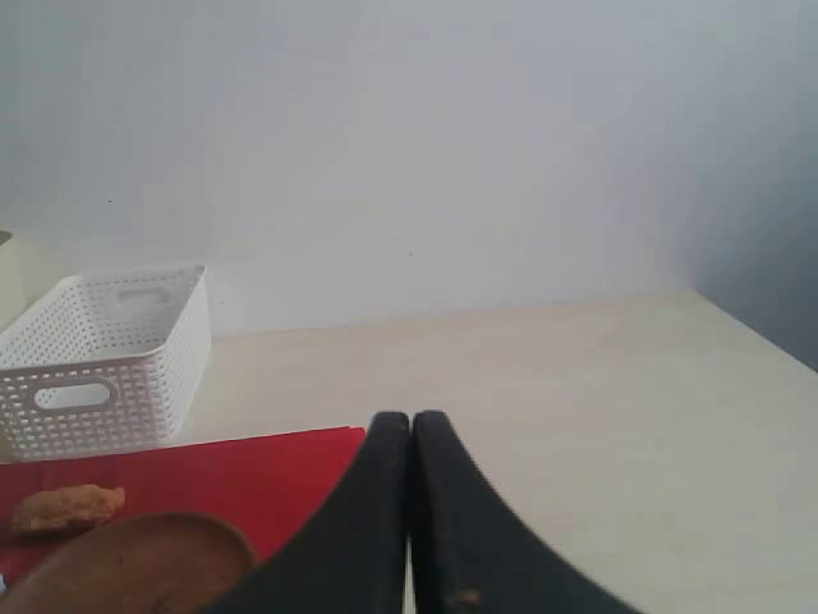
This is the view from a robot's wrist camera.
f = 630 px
(1) Tell me how to nudge the arm so it's aiming right at the red cloth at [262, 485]. No need to be exact.
Solution: 0.10 m to the left, 0.22 m down
(2) How long is a straight line from the fingertips to the white basket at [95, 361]? No need to be exact.
Solution: 0.42 m
(3) camera to the red cloth distance pls
No need to be exact.
Solution: 0.45 m
